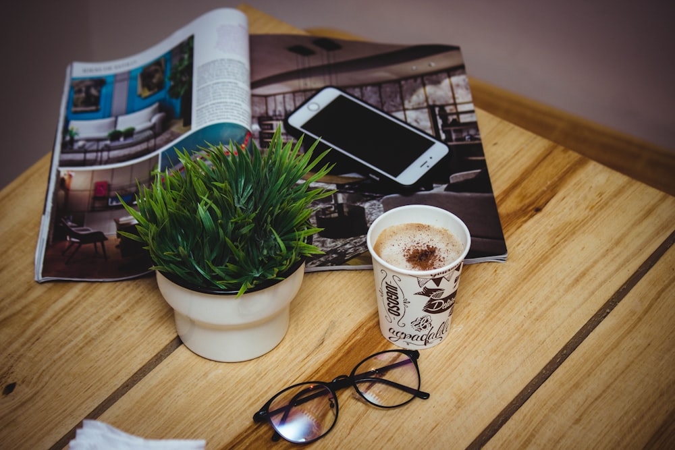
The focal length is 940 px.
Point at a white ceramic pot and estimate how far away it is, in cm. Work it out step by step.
Position in the image: (232, 318)
Opposite edges: (175, 320), (289, 314)
Size in pixels = √((289 − 175)² + (320 − 314)²) = 114 px
Physical size ≈ 8.5 cm
Depth = focal length × physical size ÷ size in pixels = 940 × 8.5 ÷ 114 = 70.1 cm
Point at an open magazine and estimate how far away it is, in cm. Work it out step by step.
Position in the image: (248, 113)
Opposite edges: (52, 156), (474, 119)
Size in pixels = √((474 − 52)² + (156 − 119)²) = 424 px
Physical size ≈ 39.3 cm
Depth = focal length × physical size ÷ size in pixels = 940 × 39.3 ÷ 424 = 87.1 cm
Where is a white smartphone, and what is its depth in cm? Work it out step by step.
Position in the image: (368, 136)
Opposite edges: (298, 106), (433, 164)
Size in pixels = √((433 − 298)² + (164 − 106)²) = 147 px
Physical size ≈ 13.3 cm
Depth = focal length × physical size ÷ size in pixels = 940 × 13.3 ÷ 147 = 85.0 cm
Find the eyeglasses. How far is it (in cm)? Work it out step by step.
Position in the image: (320, 397)
Opposite edges: (256, 422), (418, 367)
Size in pixels = √((418 − 256)² + (422 − 367)²) = 171 px
Physical size ≈ 12.9 cm
Depth = focal length × physical size ÷ size in pixels = 940 × 12.9 ÷ 171 = 70.9 cm
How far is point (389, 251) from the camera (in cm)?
71.6
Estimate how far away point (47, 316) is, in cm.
76.2
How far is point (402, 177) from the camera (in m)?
0.820
